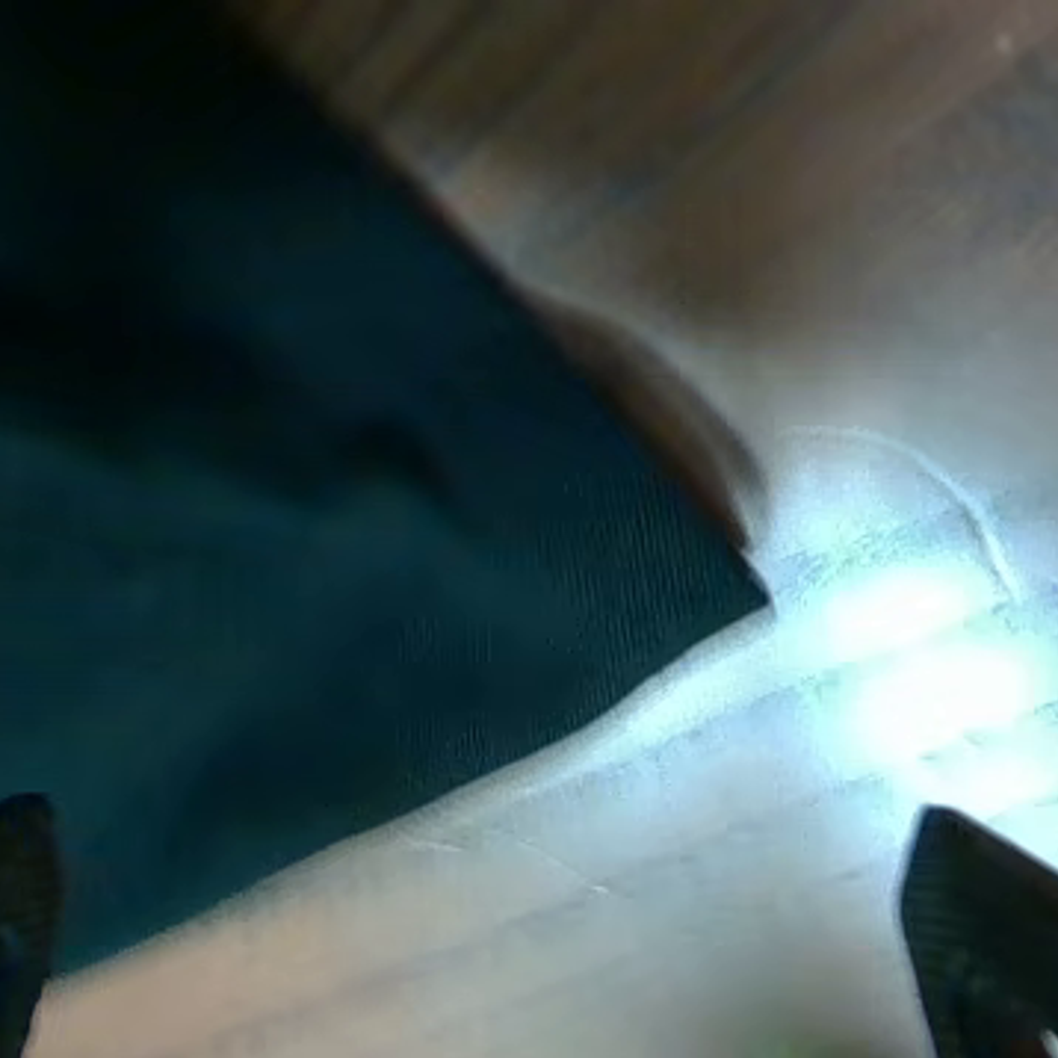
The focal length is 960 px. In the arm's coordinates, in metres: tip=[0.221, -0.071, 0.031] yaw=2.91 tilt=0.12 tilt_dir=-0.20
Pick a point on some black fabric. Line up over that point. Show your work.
Black fabric: pixel (99, 492)
Spot straight below the gripper: (523, 636)
Error right in the image ~ -0.061 m
Error up in the image ~ 0.019 m
Image right, in the arm's axes = (cos(yaw), sin(yaw)) = (cos(2.91), sin(2.91)) = (-0.973, 0.230)
Image up, in the arm's axes = (-sin(yaw), cos(yaw)) = (-0.230, -0.973)
Move = error right * image right + error up * image up = -0.061 * (-0.973, 0.230) + 0.019 * (-0.230, -0.973) = (0.055, -0.033) m
Goal = tip + move = (0.221, -0.071) + (0.055, -0.033) = (0.276, -0.104) m
Distance to move = sqrt(0.055**2 + (-0.033)**2) = 0.064 m
Lined up to begin with (within 0.02 m)? 0.064 >= 0.02, so no
